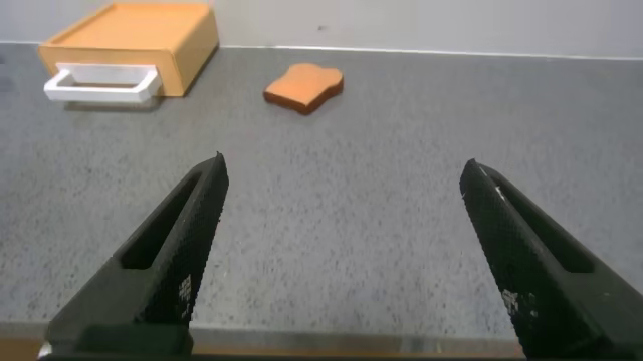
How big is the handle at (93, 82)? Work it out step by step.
Real size ≈ 15.5 cm
Opposite edges: (46, 82), (161, 84)
Apparent size = √((161 − 46)² + (84 − 82)²) = 115 px
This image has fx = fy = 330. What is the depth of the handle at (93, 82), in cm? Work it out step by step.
Depth = focal length × real size ÷ apparent size = 330 × 15.5 ÷ 115 = 44.5 cm
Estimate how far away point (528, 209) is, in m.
0.093
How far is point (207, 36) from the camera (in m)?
0.591
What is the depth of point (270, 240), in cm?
31.9
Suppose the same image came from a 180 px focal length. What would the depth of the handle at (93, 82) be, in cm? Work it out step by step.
Depth = focal length × real size ÷ apparent size = 180 × 15.5 ÷ 115 = 24.3 cm
